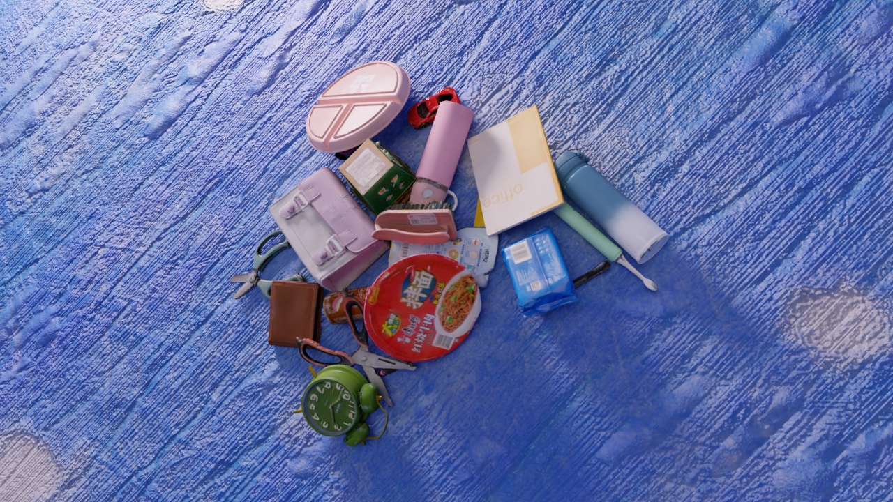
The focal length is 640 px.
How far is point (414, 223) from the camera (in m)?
1.065
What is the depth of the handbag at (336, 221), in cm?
117.4
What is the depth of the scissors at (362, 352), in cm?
109.9
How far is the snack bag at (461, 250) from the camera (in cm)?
111.8
